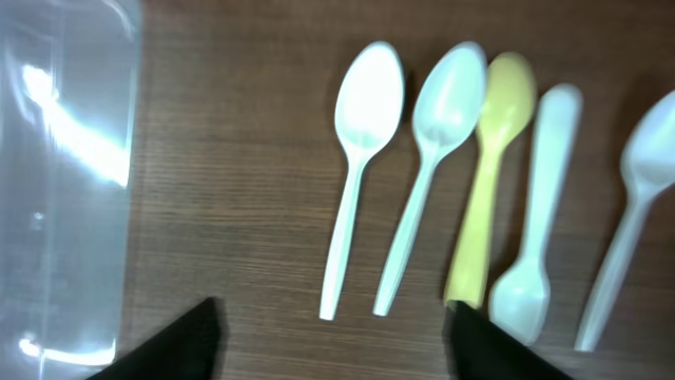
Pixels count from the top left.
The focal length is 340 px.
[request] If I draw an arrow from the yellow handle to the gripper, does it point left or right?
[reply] left
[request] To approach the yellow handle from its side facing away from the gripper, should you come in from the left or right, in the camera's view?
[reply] right
